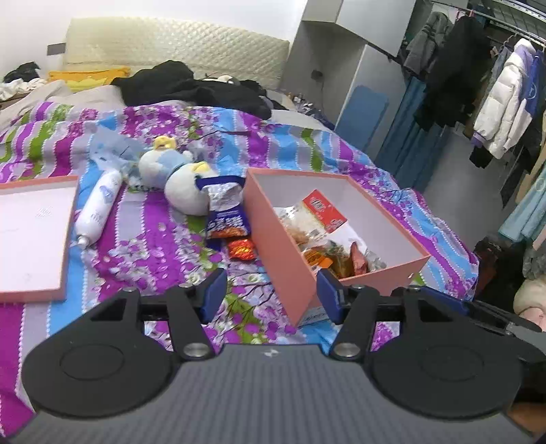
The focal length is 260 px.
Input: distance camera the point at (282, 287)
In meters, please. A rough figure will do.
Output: 0.4 meters
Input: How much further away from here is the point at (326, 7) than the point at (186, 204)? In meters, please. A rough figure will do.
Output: 0.9 meters
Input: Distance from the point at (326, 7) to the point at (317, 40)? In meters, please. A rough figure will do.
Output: 0.5 meters
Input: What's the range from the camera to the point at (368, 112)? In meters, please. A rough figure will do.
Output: 1.8 meters
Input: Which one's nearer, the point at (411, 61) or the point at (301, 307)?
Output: The point at (301, 307)
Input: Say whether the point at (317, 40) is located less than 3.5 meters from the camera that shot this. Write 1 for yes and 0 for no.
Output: 1
